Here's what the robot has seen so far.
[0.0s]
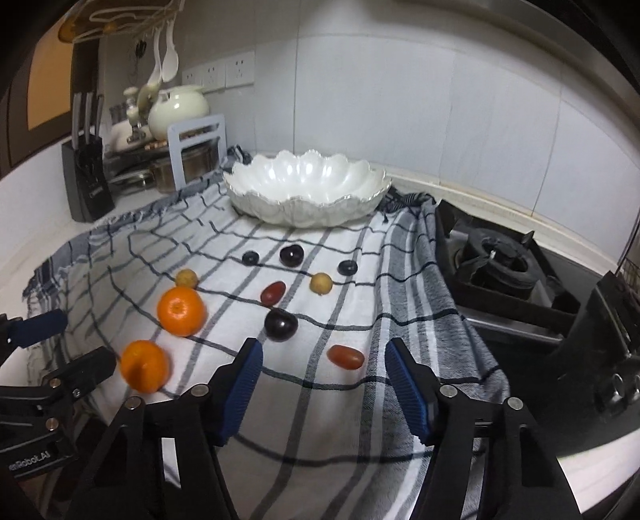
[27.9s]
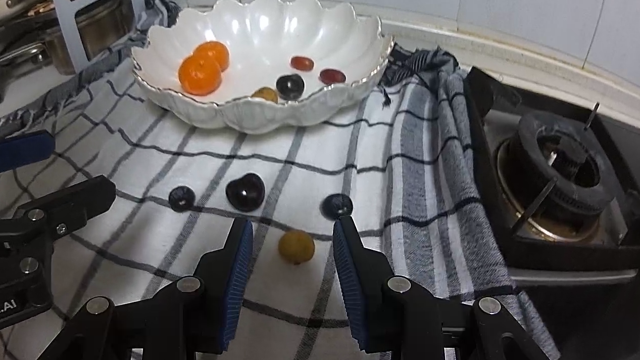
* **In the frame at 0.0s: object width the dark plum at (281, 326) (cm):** 2.9
